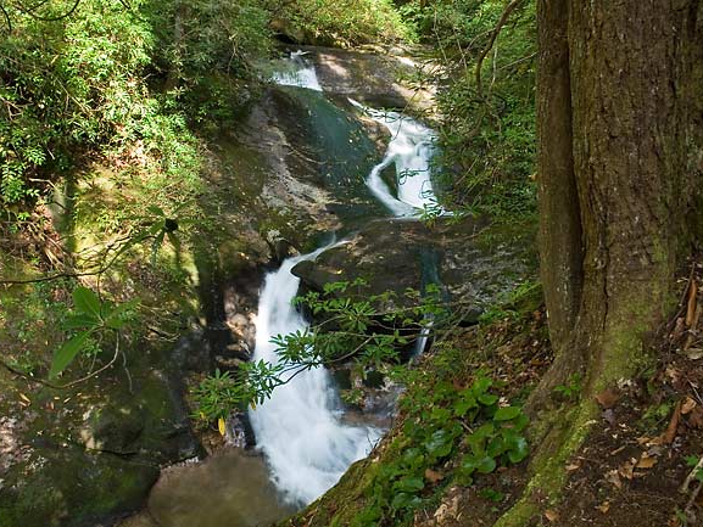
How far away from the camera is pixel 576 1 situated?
2.03m

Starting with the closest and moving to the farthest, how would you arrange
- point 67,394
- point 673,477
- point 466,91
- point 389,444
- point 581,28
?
point 673,477, point 581,28, point 389,444, point 466,91, point 67,394

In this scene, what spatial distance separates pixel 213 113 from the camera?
951 centimetres

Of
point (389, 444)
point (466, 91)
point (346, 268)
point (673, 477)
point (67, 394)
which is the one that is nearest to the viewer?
point (673, 477)

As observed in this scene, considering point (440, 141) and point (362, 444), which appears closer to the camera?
point (440, 141)

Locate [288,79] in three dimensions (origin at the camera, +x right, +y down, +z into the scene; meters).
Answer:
(-1.46, -4.23, 12.19)

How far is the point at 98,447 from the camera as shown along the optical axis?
5.63 meters

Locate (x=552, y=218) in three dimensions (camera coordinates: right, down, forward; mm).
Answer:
(882, -198, 2348)

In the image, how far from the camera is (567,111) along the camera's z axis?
7.37 ft

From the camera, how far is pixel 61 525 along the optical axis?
5062mm

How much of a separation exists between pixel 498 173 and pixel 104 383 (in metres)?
4.85

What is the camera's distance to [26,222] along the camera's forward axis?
6.25 meters

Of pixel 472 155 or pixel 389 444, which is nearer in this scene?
pixel 389 444

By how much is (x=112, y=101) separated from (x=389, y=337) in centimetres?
587

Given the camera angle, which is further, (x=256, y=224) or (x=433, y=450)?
(x=256, y=224)

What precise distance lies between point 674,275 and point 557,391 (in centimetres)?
62

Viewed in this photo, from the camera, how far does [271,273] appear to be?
313 inches

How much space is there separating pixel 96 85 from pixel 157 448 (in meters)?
4.63

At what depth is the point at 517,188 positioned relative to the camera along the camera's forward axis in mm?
4529

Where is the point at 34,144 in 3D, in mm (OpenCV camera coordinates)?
(-3773, -1422, 6264)

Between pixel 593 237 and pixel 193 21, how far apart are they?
27.6ft

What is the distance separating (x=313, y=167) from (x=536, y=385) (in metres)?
8.23

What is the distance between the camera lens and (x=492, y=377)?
9.58 feet
